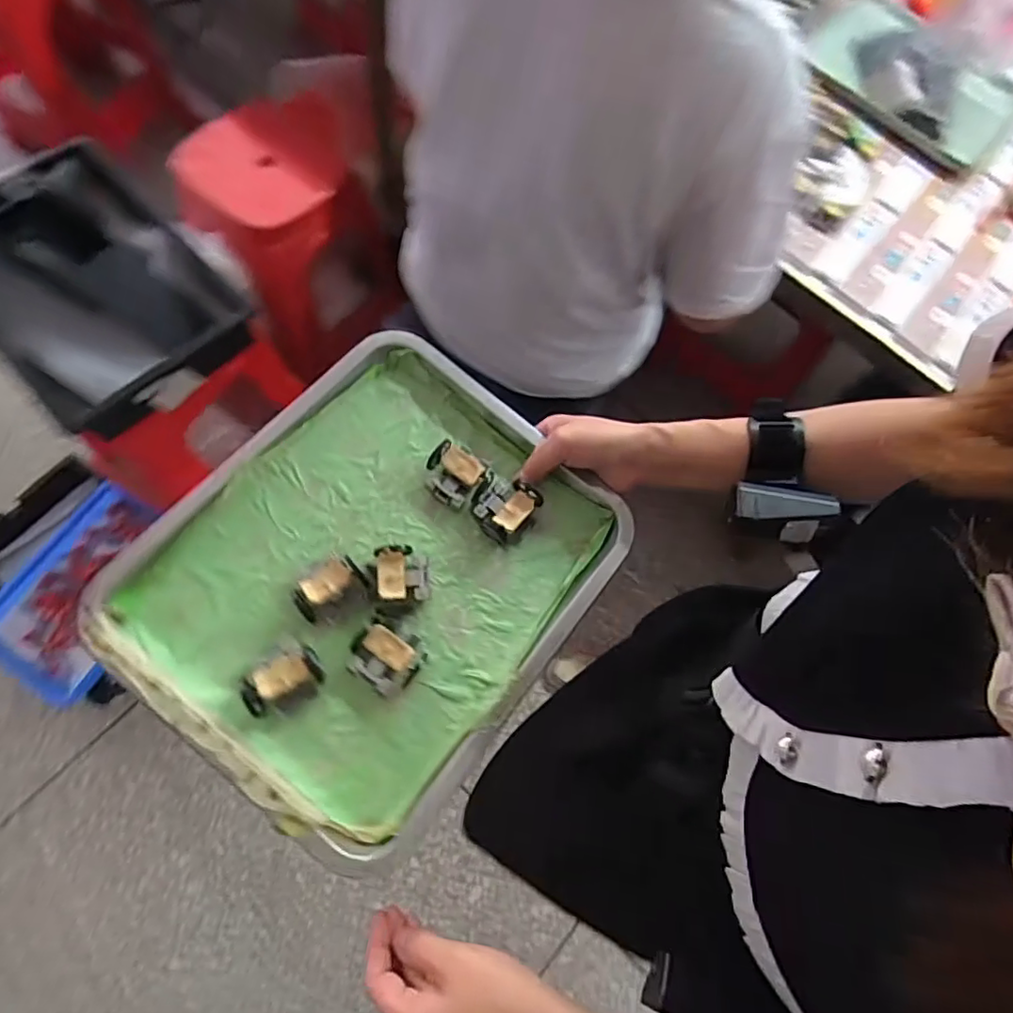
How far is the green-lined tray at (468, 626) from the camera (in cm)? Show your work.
Edge pixels: (511, 410), (215, 766)
Actual size ≈ 33.0 cm
Size in the image = √((511 - 215)² + (766 - 410)²) = 463 px
Focal length ≈ 580 px
Distance from the camera = focal length · actual size / size in the image = 580 · 33.0 / 463 = 41.3 cm
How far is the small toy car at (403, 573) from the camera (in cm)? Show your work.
Edge pixels: (399, 545), (399, 602)
Actual size ≈ 4.0 cm
Size in the image = 602 - 545 = 57 px
Distance from the camera = focal length · actual size / size in the image = 580 · 4.0 / 57 = 40.7 cm
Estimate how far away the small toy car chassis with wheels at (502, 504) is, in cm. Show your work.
Edge pixels: (520, 480), (488, 537)
Actual size ≈ 4.8 cm
Size in the image = √((520 - 488)² + (537 - 480)²) = 65 px
Distance from the camera = focal length · actual size / size in the image = 580 · 4.8 / 65 = 42.8 cm
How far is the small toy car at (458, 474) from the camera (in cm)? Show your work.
Edge pixels: (431, 452), (480, 493)
Actual size ≈ 4.8 cm
Size in the image = √((480 - 431)² + (493 - 452)²) = 64 px
Distance from the camera = focal length · actual size / size in the image = 580 · 4.8 / 64 = 43.5 cm
